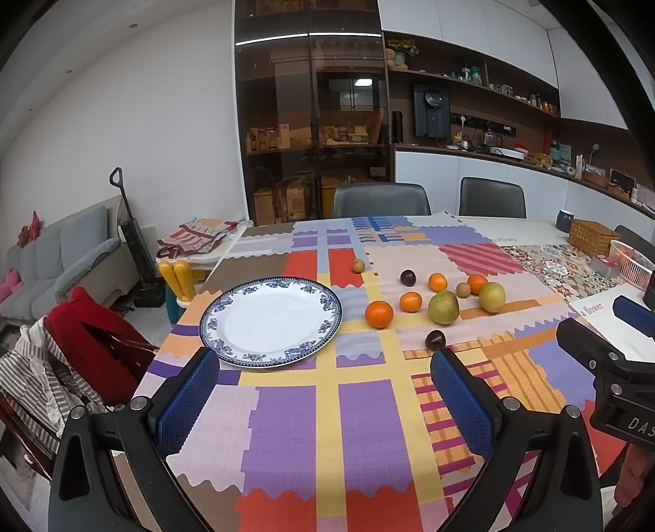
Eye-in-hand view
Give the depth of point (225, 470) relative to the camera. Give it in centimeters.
About 16.8 cm.

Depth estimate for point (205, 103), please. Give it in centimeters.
135.6 cm.

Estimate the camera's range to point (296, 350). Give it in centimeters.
Roughly 30.5 cm from the viewpoint.

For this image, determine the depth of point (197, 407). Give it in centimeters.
It's 7.7 cm away.

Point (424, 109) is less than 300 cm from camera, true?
Yep

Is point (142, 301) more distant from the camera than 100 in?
Nope

